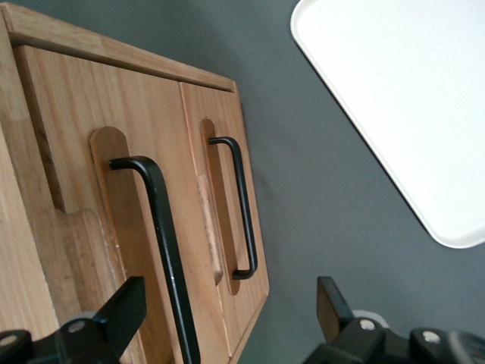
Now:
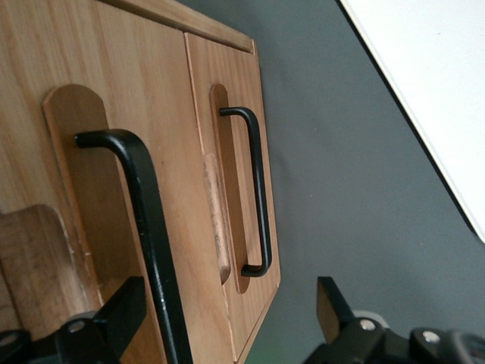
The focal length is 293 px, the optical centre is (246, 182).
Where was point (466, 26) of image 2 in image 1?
[399, 68]
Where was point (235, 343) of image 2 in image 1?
[229, 340]
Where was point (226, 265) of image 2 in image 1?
[218, 270]
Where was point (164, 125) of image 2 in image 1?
[166, 153]
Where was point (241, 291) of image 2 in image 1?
[233, 293]
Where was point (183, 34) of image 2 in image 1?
[179, 83]
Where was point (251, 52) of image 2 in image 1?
[232, 91]
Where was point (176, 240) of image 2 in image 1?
[178, 244]
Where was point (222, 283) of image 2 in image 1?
[216, 285]
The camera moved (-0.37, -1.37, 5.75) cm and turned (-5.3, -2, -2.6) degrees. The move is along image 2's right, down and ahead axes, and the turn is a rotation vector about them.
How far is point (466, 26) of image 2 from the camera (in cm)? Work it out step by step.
In image 1: (399, 68)
Lens distortion: small
With the camera's turn undone = (399, 68) rotated by (5.3, 2, 2.6) degrees = (425, 41)
Shift in x = 425 - 466 = -41 px
Pixels from centre = 425 - 246 = 179 px
Depth = (focal length * move right - pixels from centre * move ahead) / shift = (293 * (-0.37) - 179 * 5.75) / (-41) = (-108.41 - 1029.25) / (-41) = -1137.66 / (-41) = 27.7 cm
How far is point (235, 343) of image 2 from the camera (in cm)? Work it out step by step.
In image 1: (229, 340)
Lens distortion: small
With the camera's turn undone = (229, 340) rotated by (5.3, 2, 2.6) degrees = (234, 306)
Shift in y = 306 - 343 = -37 px
Pixels from centre = 306 - 182 = 124 px
Depth = (focal length * move down - pixels from centre * move ahead) / shift = (293 * (-1.37) - 124 * 5.75) / (-37) = (-401.41 - 713) / (-37) = -1114.41 / (-37) = 30.1 cm
